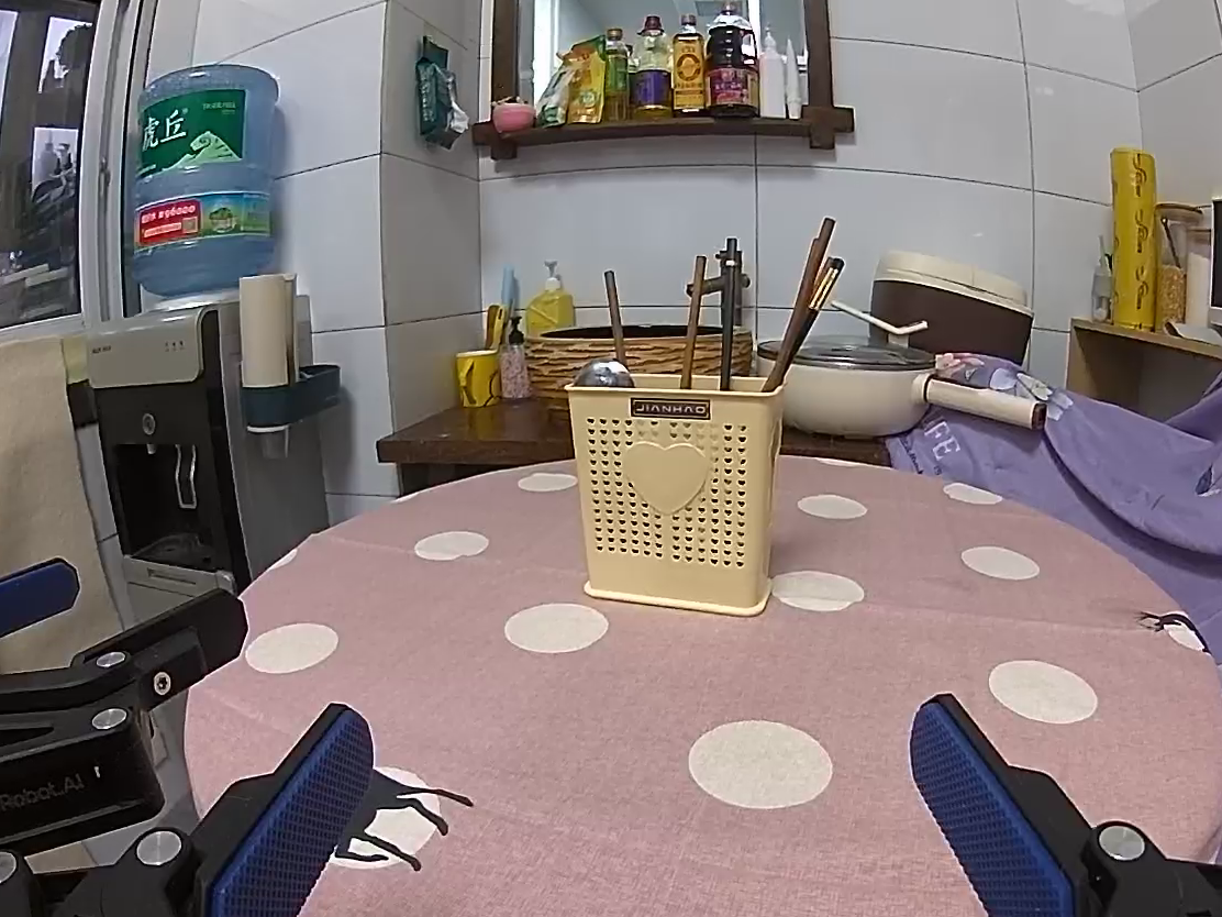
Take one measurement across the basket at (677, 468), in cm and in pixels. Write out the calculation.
Physical size ≈ 13.4 cm
Edge pixels: (579, 488), (772, 497)
Size in pixels = √((772 − 579)² + (497 − 488)²) = 193 px
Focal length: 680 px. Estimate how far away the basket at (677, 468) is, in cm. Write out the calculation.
Depth = focal length × physical size ÷ size in pixels = 680 × 13.4 ÷ 193 = 47.2 cm
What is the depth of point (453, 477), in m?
1.051
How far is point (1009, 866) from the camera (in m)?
0.074
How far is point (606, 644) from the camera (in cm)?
43.1
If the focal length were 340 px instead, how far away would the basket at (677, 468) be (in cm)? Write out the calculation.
Depth = focal length × physical size ÷ size in pixels = 340 × 13.4 ÷ 193 = 23.6 cm
